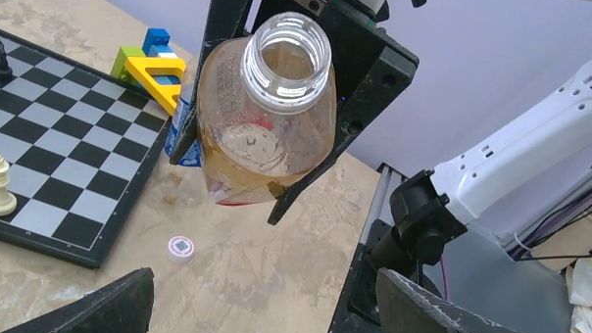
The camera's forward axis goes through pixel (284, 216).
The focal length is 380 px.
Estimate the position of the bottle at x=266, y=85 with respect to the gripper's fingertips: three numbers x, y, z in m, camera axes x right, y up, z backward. (0.002, 0.070, 0.015)
